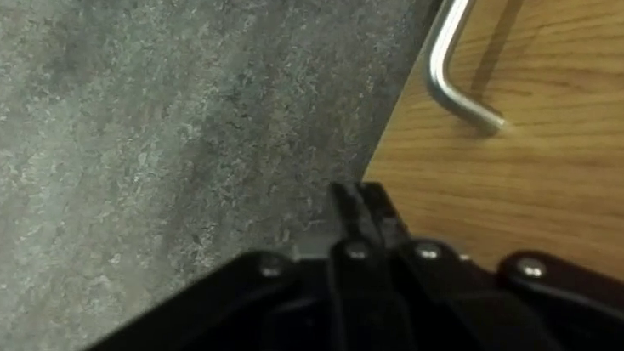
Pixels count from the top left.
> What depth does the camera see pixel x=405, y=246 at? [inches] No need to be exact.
5 in
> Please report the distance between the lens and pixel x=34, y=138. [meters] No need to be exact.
0.84 m
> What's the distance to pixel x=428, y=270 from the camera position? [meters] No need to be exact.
0.13 m
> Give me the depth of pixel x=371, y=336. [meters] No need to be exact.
0.10 m
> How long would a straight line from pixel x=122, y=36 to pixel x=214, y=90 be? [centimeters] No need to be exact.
16 cm
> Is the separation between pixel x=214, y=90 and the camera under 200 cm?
Yes
